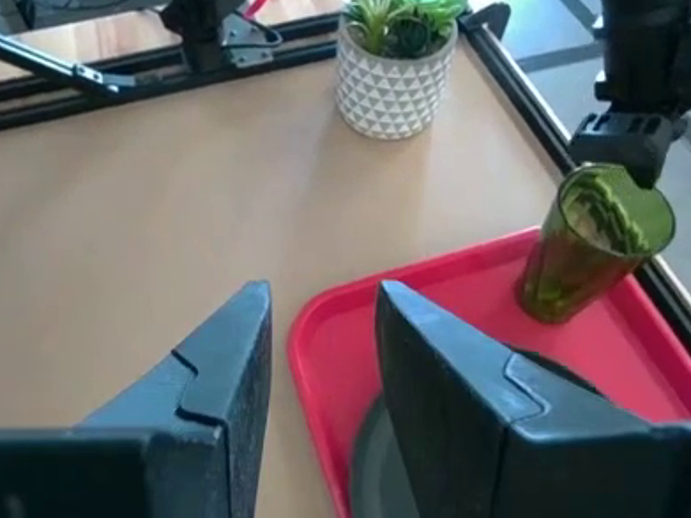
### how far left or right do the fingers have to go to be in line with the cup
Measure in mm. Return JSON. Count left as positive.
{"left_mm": -254}

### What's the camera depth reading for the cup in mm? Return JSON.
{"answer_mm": 461}

